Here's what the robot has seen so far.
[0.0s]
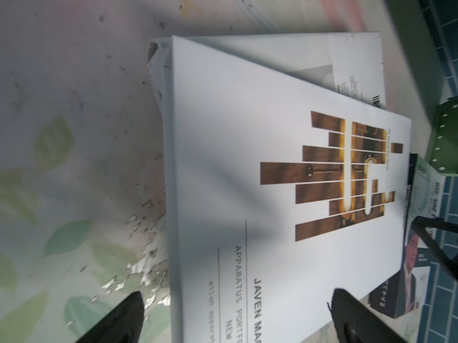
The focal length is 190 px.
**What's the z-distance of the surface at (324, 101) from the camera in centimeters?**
14.6 centimeters

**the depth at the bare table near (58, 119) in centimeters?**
12.3 centimeters

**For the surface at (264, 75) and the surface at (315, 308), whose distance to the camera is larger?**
the surface at (315, 308)

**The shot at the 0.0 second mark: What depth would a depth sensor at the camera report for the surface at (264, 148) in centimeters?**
11.7 centimeters

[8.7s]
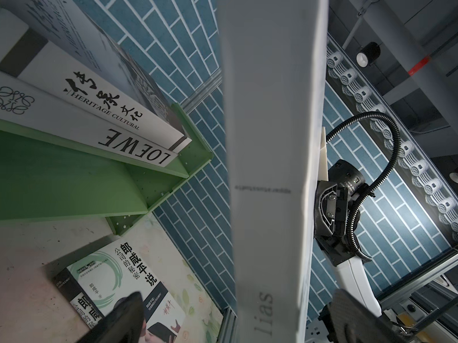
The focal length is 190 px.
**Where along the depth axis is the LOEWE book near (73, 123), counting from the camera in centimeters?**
22.6 centimeters

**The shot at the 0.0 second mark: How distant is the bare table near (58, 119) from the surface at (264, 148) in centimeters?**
12.4 centimeters

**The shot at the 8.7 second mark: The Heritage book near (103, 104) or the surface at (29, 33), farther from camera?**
the Heritage book near (103, 104)

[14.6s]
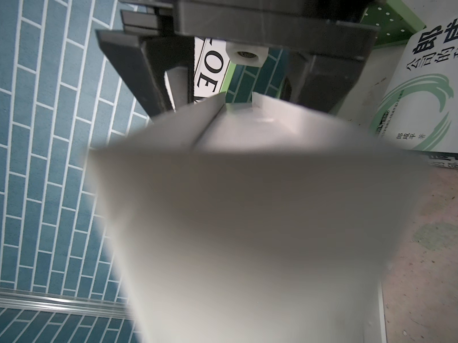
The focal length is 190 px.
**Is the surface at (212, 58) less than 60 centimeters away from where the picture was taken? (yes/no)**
yes

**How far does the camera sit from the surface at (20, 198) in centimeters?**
55.5 centimeters

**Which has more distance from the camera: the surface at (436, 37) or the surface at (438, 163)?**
the surface at (436, 37)

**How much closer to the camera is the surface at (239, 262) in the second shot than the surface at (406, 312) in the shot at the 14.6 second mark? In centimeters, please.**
14.2 centimeters

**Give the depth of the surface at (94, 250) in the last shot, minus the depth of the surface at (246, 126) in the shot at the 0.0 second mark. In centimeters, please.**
51.9 centimeters

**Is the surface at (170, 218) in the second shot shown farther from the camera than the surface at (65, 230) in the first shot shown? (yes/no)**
yes

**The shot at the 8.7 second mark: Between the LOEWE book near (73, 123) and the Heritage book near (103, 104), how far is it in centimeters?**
3.7 centimeters

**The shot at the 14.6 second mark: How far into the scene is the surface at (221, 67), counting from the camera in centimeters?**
29.9 centimeters

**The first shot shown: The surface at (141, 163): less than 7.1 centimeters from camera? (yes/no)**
no

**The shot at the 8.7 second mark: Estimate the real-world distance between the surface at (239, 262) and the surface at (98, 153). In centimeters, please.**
28.3 centimeters

